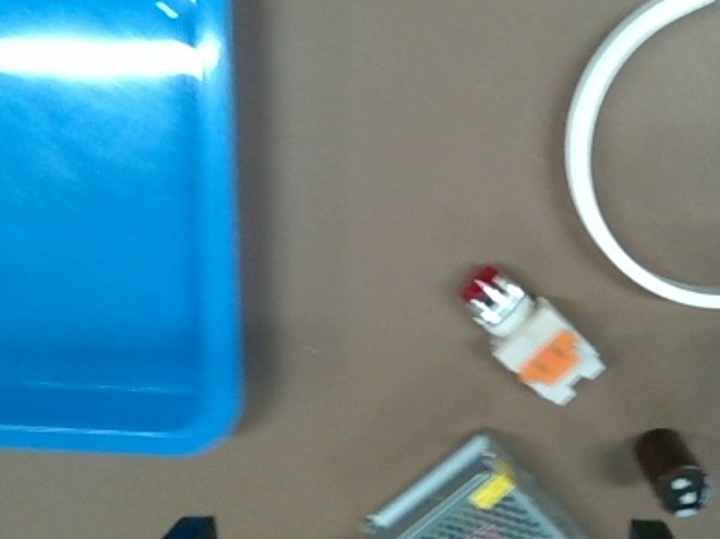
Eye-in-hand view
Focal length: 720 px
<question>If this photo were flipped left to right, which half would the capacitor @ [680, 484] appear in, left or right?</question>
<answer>Left</answer>
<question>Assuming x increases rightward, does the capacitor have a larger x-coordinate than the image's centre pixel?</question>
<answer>Yes</answer>
